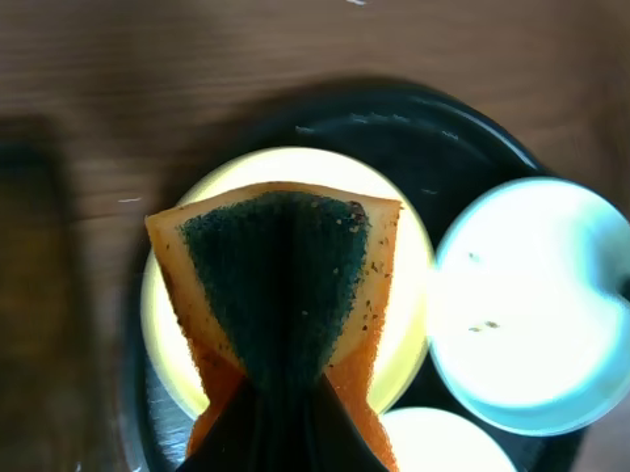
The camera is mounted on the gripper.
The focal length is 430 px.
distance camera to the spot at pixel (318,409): 2.8 in
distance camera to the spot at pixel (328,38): 11.8 in
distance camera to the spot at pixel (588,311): 14.3 in
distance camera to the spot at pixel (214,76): 10.6 in
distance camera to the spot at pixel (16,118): 8.9 in
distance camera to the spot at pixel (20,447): 8.7 in
